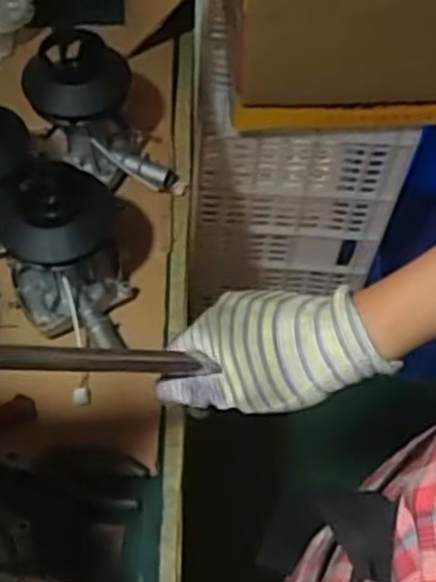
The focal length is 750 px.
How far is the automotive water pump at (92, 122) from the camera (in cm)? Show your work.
Opposite edges: (45, 37), (181, 192)
Actual size ≈ 21.9 cm
Size in pixels = √((181 - 45)² + (192 - 37)²) = 206 px
Distance = focal length × actual size / size in pixels = 750 × 21.9 / 206 = 79.7 cm
